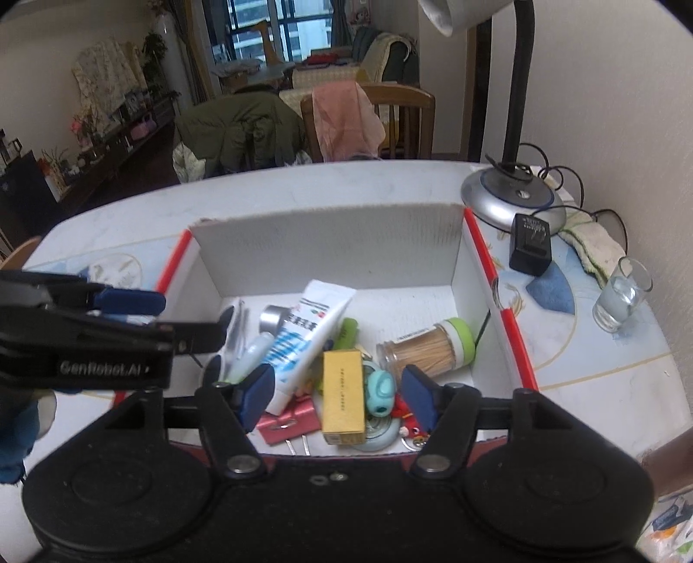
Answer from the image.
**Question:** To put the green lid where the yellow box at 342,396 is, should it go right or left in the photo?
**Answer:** left

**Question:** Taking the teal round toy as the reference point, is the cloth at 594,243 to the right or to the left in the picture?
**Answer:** right

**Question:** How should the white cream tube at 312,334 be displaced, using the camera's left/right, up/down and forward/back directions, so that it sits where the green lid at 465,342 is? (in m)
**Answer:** right 0.129 meters, down 0.009 meters, forward 0.004 meters

